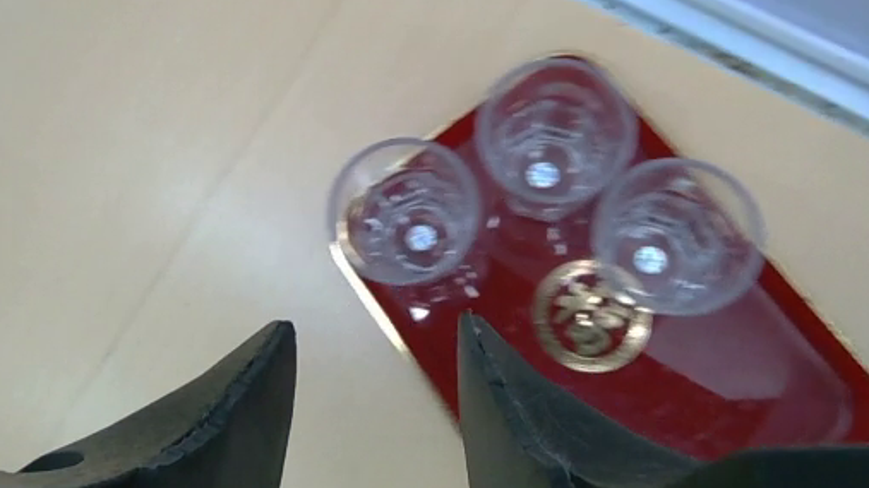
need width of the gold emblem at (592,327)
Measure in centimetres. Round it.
Somewhere near 6 centimetres.

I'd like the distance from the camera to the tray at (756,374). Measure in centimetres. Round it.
Its depth is about 32 centimetres.

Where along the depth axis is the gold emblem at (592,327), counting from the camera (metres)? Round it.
The camera is 0.33 metres from the gold emblem at (592,327).

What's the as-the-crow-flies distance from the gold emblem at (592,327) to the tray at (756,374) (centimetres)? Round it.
Roughly 8 centimetres in a straight line.

